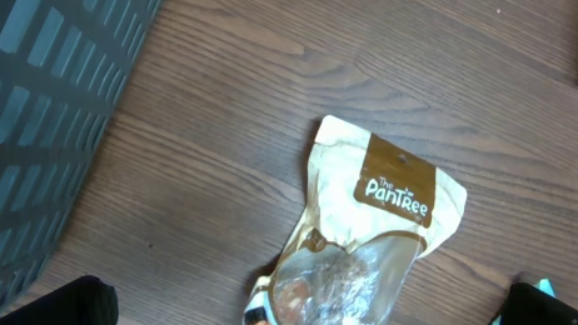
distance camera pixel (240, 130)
37.0 cm
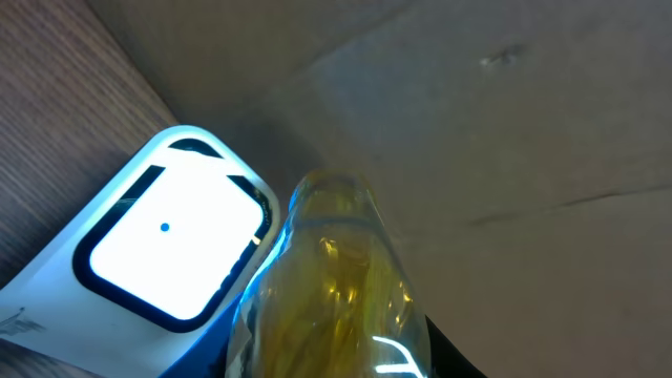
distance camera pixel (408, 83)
20.3 cm
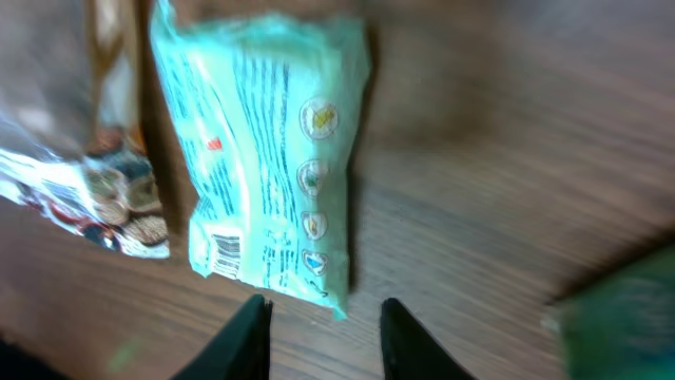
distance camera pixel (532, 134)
11.2 cm
